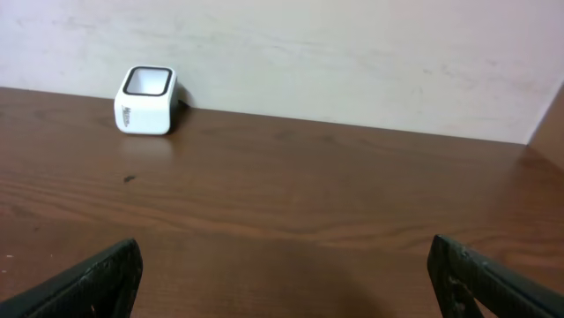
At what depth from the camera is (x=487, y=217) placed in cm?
39.0

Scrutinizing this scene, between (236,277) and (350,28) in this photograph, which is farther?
(350,28)

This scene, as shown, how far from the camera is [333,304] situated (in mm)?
259

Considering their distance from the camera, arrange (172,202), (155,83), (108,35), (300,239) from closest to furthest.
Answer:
(300,239)
(172,202)
(155,83)
(108,35)

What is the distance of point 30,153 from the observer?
0.408 metres

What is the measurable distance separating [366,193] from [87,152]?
41.6cm

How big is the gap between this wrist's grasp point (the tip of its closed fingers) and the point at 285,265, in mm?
208

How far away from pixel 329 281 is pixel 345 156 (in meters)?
0.257

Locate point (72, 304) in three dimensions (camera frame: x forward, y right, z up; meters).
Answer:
(0.067, -0.049, -0.035)

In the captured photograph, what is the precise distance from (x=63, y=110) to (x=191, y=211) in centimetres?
38.8

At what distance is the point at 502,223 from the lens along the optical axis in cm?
38.5

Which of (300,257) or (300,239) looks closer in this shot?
(300,257)

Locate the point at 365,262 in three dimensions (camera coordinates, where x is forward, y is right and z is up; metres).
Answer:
(0.303, 0.091, -0.111)

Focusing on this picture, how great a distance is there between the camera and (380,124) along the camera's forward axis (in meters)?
0.611

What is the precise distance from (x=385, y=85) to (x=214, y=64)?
1.120 feet

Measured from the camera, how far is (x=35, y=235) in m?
0.289

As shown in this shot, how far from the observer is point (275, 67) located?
560 millimetres

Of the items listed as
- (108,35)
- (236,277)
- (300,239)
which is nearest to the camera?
(236,277)

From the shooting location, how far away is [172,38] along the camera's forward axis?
54.0 centimetres

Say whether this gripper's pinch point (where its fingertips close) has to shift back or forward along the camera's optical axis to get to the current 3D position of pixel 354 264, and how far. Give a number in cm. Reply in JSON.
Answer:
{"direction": "forward", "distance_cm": 20.4}

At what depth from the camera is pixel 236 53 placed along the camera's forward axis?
1.802ft

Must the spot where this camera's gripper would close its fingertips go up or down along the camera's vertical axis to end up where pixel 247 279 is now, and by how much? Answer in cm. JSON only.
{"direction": "down", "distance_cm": 8.1}

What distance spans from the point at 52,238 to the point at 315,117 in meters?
0.476

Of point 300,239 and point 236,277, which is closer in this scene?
point 236,277

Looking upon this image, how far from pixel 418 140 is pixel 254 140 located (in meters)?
0.339

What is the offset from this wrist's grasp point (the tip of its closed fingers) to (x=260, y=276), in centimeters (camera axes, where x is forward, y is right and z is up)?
(18.1, -1.8, -8.0)

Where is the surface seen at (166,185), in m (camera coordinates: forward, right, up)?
(0.380, -0.151, -0.036)
